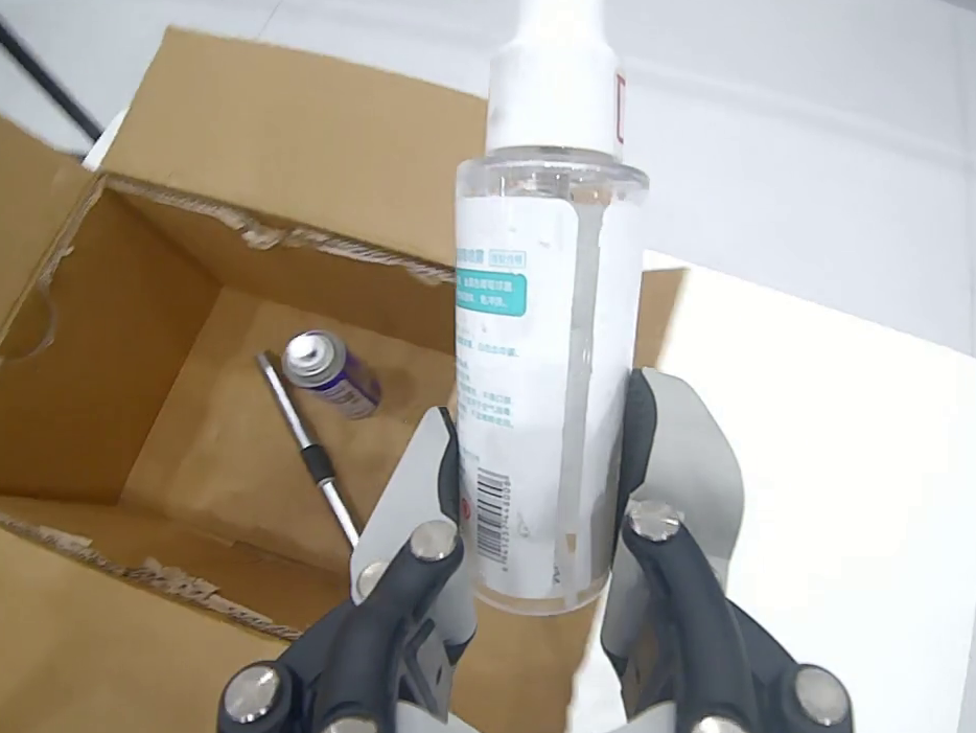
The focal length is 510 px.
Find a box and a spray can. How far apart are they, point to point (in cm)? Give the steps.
Box: at (120, 528), depth ≈ 35.0 cm
Spray can: at (316, 360), depth ≈ 35.9 cm
Gap in the image plane ≈ 18.3 cm
Depth gap = 35.9 − 35.0 = 0.9 cm
Total distance = √(gap in the image plane² + depth gap²) = √(18.3² + 0.9²) = 18.3 cm
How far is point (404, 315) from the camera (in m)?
0.402
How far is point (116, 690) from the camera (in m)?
0.239
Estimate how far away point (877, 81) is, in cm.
146.0
